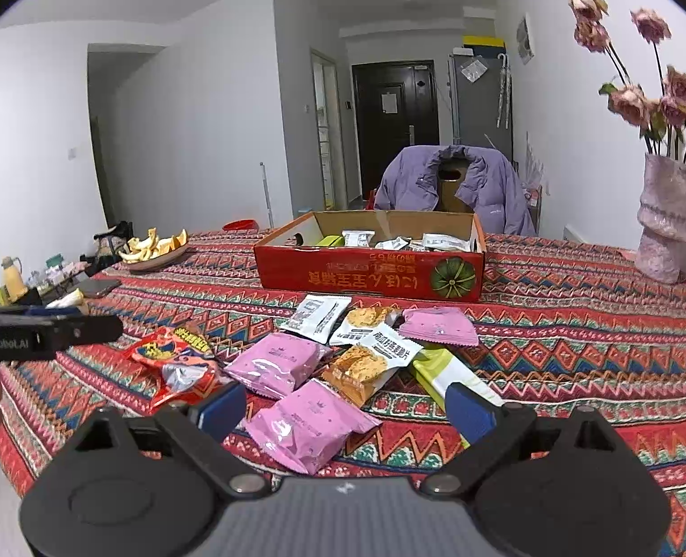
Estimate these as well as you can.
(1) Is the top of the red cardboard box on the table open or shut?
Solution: Open at the top
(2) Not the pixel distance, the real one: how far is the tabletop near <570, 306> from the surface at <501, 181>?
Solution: 0.91 meters
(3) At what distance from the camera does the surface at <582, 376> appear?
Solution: 0.25 meters
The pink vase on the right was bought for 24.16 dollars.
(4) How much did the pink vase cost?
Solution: The pink vase cost 24.16 dollars.
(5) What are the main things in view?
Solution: Snack packets, cardboard box, patterned tablecloth, purple jacket, vase of flowers, plate, dark door
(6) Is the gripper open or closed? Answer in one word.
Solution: Open
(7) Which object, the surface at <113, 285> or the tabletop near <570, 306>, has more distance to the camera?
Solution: the surface at <113, 285>
